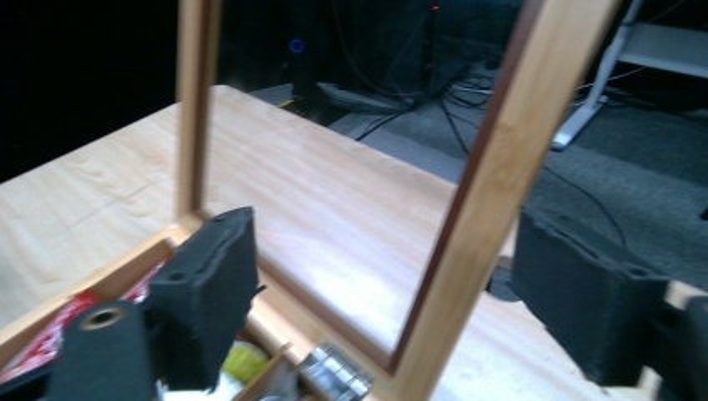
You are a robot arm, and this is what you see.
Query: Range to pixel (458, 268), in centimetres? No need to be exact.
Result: About 15 centimetres.
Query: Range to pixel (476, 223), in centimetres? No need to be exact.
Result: About 14 centimetres.
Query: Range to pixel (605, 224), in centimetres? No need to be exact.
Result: About 117 centimetres.
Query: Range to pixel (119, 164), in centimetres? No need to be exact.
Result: About 47 centimetres.
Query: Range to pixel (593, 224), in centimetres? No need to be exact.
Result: About 117 centimetres.
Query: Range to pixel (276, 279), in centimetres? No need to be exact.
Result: About 23 centimetres.
